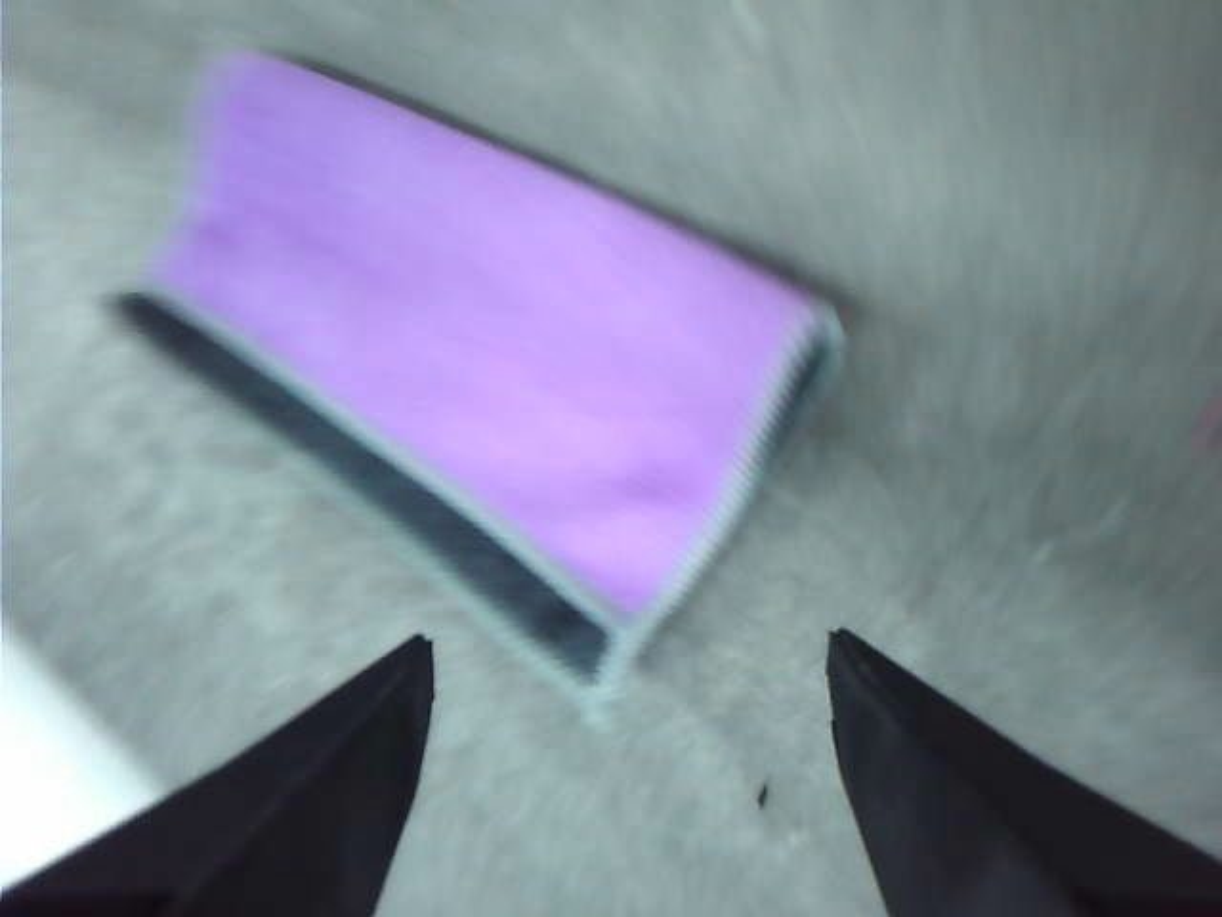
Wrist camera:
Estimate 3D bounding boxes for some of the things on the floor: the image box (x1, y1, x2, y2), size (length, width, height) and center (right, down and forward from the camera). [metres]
1. purple cloth pouch: [128, 53, 840, 695]; [0.237, 0.114, 0.020]; [-0.059, -0.044, 0.266] m

